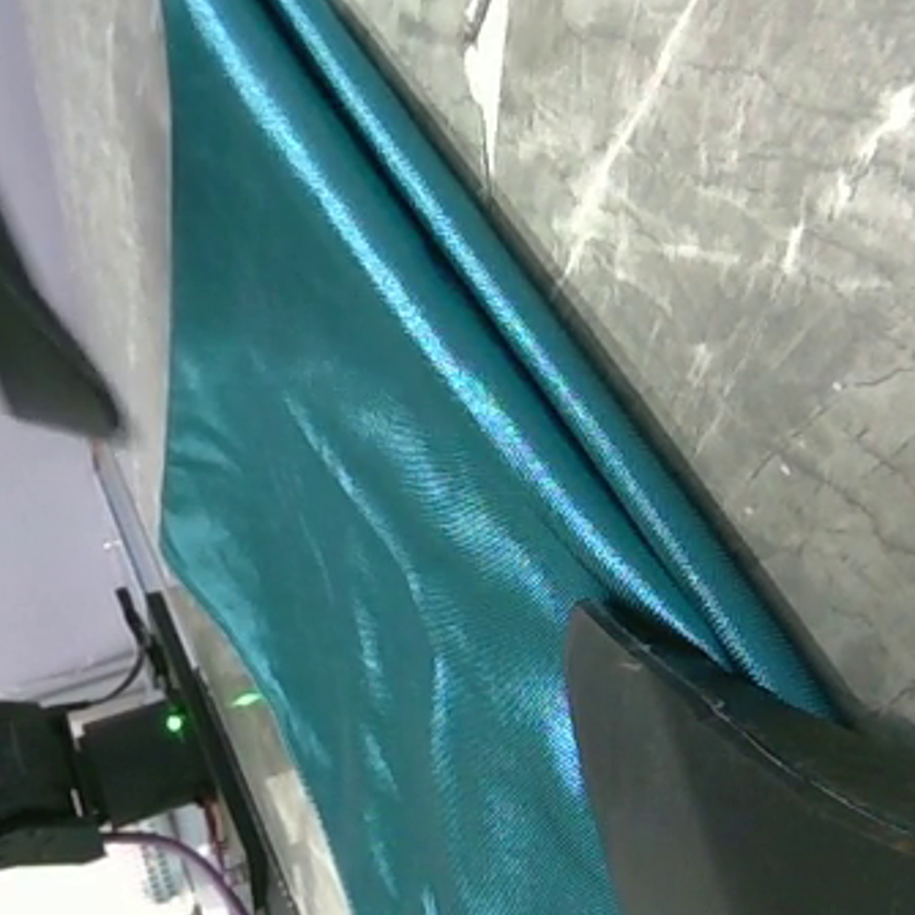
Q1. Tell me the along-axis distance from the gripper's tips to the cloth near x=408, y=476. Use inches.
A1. 1.9 in

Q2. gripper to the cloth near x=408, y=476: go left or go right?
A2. right

